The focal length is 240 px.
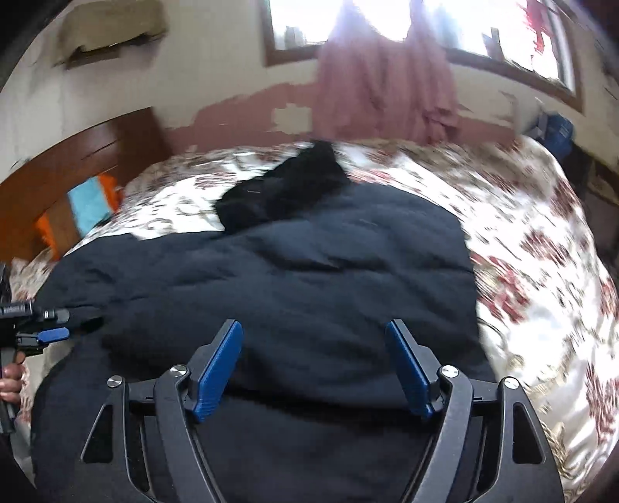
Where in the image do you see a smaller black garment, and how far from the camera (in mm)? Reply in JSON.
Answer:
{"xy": [282, 189], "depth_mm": 334}

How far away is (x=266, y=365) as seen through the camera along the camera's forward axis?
0.126m

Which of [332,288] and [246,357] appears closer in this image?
[246,357]

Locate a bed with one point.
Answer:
[542, 252]

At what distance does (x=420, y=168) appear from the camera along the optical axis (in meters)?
0.552

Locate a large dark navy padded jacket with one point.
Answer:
(271, 278)

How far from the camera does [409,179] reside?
1.661 feet

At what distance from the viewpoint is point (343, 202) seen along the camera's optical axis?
295 mm

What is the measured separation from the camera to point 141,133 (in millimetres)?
1059

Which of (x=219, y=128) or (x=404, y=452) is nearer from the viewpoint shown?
(x=404, y=452)

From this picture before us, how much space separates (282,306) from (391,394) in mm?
89

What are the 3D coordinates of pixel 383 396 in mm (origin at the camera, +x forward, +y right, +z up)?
(118, 41, -78)

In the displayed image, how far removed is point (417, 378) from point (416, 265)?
5.08 inches

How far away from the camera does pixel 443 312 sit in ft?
0.500

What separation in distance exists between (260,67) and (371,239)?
125.4 cm

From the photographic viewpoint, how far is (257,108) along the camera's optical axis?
3.499 ft

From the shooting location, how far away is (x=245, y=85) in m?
0.992

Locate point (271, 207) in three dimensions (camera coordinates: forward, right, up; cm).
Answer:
(33.9, -6.1, 7.9)

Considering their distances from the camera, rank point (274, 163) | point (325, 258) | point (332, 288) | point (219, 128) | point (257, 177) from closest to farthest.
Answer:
point (332, 288)
point (325, 258)
point (257, 177)
point (274, 163)
point (219, 128)

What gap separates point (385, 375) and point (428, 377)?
0.208 feet
